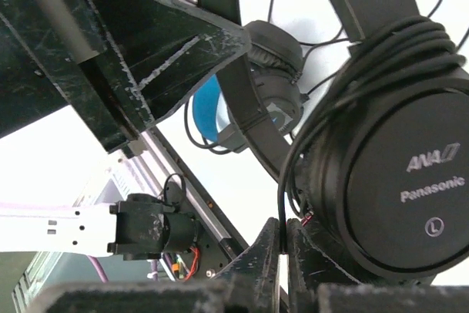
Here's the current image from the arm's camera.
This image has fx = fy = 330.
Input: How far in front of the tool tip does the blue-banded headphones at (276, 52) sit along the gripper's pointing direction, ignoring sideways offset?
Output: roughly 12.3 in
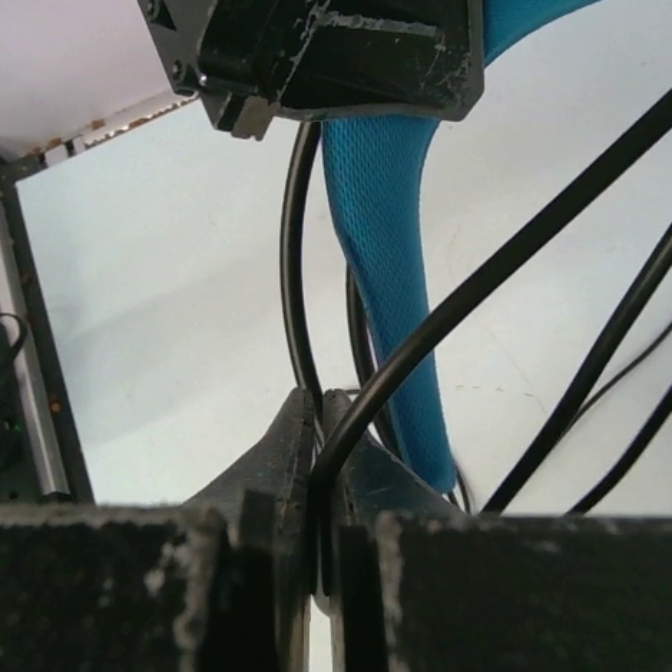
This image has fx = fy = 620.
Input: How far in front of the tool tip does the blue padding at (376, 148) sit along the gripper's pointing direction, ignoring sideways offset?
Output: roughly 2.2 in
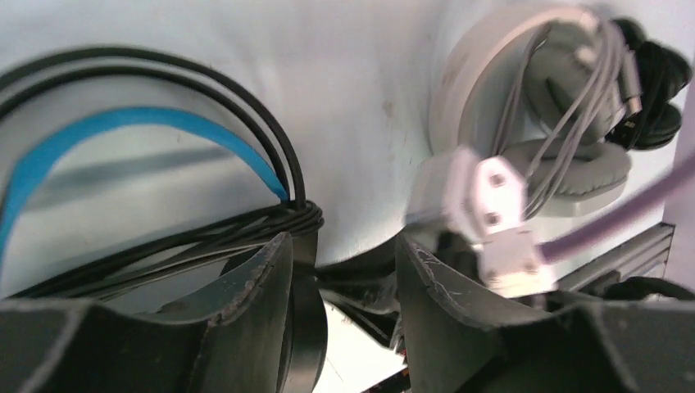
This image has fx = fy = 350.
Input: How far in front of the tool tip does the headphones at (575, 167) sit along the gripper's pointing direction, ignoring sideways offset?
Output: roughly 5.2 in
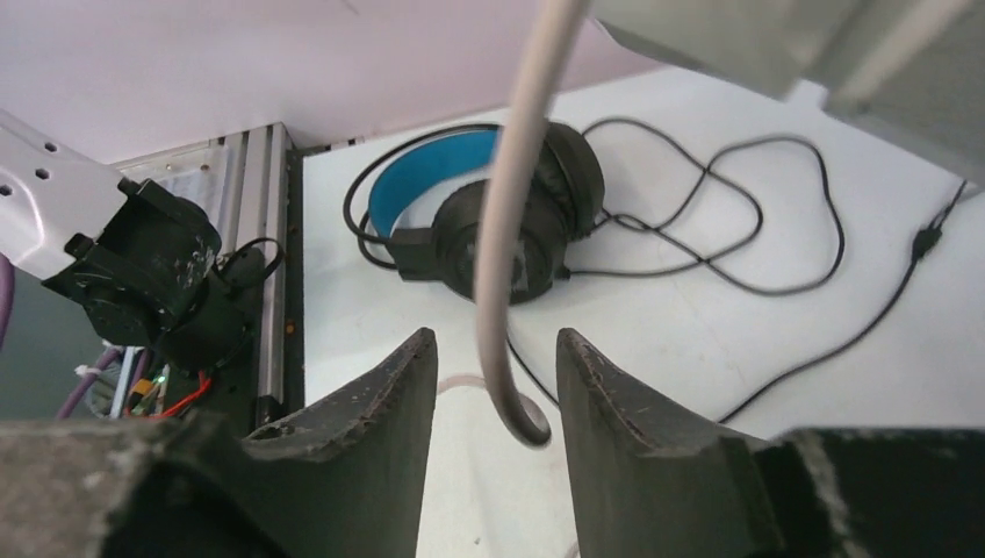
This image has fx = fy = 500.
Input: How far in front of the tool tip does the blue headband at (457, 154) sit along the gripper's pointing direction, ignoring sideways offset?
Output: roughly 12.5 in
